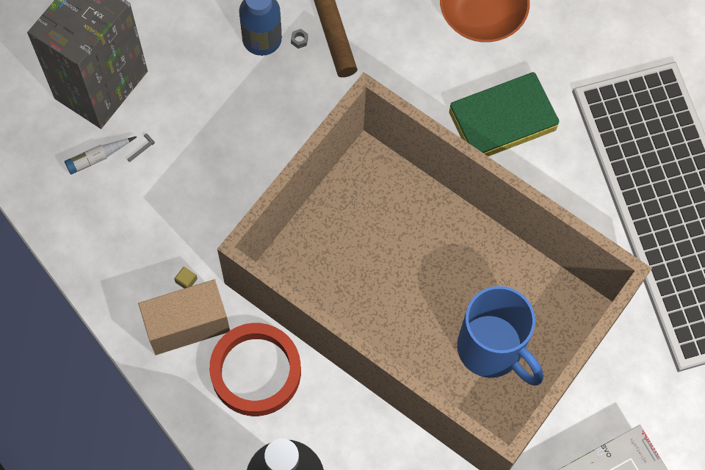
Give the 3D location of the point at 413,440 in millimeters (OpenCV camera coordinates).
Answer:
(66, 226, 1585)

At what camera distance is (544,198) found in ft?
5.10

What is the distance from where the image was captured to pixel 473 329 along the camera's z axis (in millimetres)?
1621

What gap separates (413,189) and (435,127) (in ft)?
0.40

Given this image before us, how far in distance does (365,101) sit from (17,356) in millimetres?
1177

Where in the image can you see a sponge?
[504,115]

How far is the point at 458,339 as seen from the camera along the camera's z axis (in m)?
1.60

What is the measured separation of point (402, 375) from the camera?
1.49 metres

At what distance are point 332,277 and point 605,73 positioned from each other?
1.373 ft

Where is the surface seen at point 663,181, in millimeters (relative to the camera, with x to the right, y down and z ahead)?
(360, -62, 1675)

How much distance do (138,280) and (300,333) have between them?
199 mm

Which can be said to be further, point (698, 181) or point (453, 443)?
point (698, 181)

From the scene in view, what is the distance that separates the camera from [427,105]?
172.1cm

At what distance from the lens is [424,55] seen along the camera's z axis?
1744 millimetres

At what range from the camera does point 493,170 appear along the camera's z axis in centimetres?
156.5

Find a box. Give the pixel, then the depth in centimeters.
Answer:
[89,55], 155.7 centimeters

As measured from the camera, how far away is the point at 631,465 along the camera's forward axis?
150.6 centimetres

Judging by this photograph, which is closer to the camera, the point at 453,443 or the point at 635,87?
the point at 453,443
